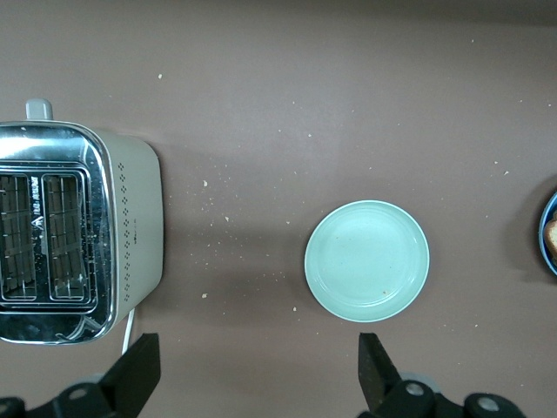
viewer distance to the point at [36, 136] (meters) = 0.346
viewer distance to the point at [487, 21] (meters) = 0.513
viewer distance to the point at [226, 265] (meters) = 0.555
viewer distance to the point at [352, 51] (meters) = 0.517
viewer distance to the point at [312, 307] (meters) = 0.566
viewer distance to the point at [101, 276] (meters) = 0.370
